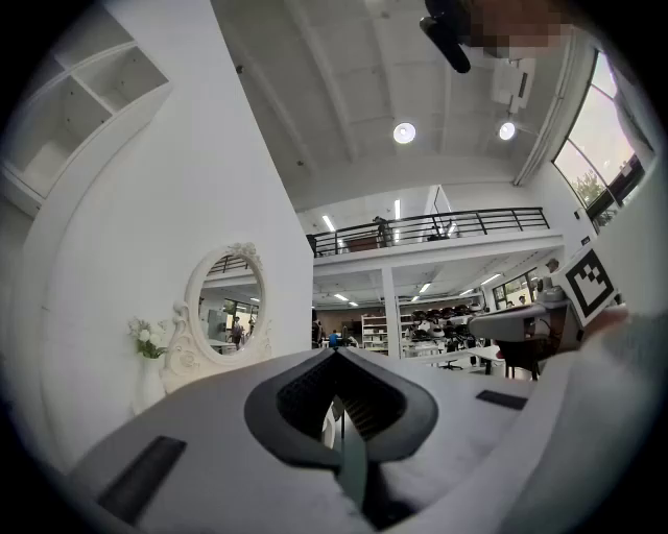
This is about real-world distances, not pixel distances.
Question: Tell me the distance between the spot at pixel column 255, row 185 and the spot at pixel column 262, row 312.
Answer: 0.96m

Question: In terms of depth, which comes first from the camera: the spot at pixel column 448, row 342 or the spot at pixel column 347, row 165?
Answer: The spot at pixel column 448, row 342

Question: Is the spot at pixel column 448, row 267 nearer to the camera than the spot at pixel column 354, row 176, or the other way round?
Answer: The spot at pixel column 448, row 267

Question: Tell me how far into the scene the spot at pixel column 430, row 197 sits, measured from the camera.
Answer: 4.79m

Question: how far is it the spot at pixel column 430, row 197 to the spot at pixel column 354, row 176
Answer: 2.79m

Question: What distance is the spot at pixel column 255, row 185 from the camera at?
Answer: 1.06m

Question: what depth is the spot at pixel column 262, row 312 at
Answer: 1.01m

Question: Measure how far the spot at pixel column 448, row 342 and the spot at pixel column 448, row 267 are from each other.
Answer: 1.90m

